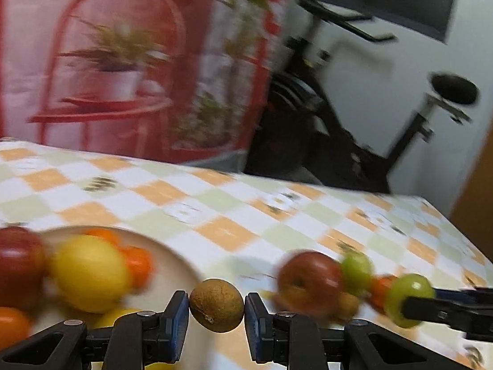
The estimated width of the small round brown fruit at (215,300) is 1.0 inches.
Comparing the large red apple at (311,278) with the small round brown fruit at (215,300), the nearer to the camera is the small round brown fruit.
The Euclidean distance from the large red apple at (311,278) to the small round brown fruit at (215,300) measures 5.7 inches.
